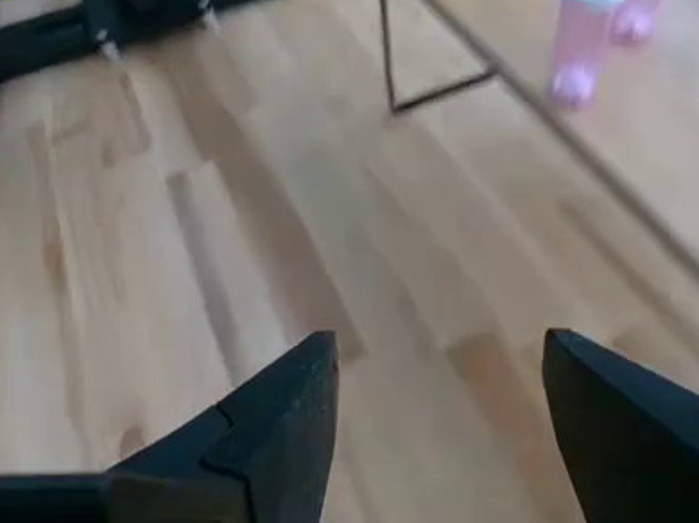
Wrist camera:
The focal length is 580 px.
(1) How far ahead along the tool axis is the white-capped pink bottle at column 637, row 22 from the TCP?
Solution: 23 centimeters along the approach axis.
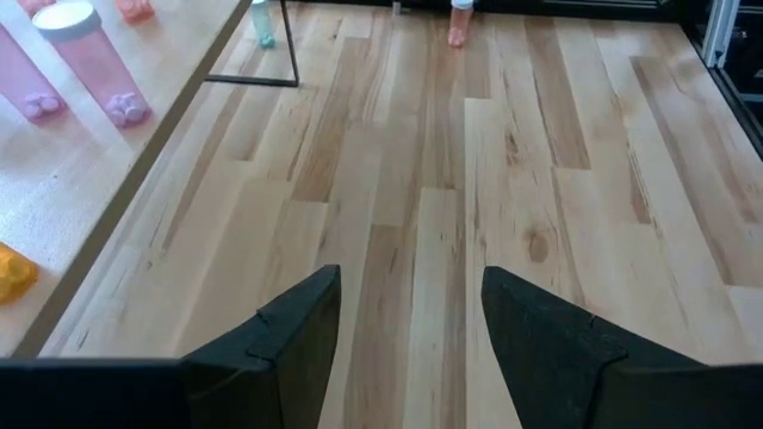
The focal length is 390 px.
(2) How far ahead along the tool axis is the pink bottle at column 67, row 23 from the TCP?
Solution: 10 centimeters along the approach axis.
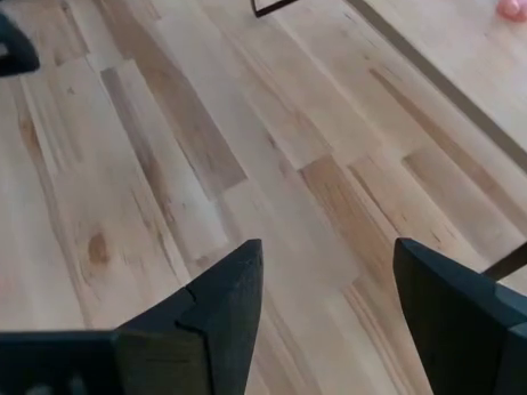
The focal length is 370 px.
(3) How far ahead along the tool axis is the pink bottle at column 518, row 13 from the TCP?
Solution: 16 centimeters along the approach axis.
